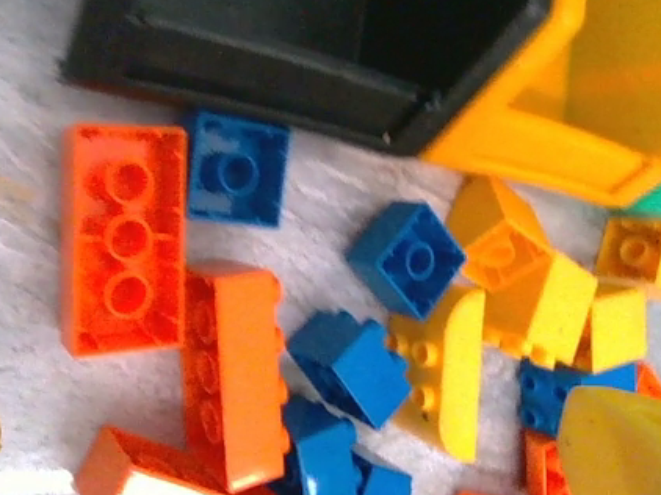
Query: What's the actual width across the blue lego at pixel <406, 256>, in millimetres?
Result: 36
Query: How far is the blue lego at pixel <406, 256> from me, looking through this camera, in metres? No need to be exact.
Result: 0.22
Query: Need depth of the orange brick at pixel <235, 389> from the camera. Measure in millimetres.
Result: 179
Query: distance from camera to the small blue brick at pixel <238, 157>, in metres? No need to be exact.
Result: 0.19
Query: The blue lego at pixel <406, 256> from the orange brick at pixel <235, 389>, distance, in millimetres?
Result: 80
